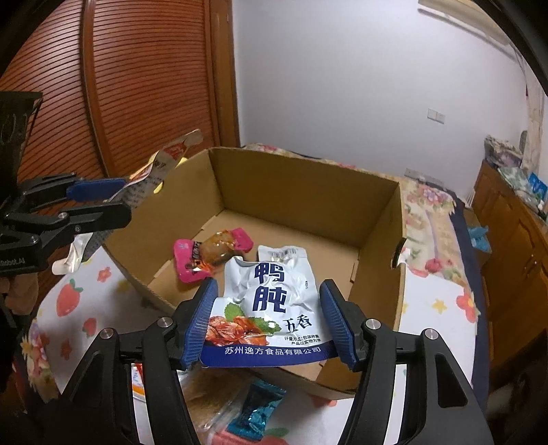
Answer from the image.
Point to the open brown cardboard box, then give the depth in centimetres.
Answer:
376,212, 25.8 cm
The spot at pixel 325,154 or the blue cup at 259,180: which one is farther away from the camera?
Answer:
I don't see any blue cup in this image.
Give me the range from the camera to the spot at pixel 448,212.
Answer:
Roughly 83.2 cm.
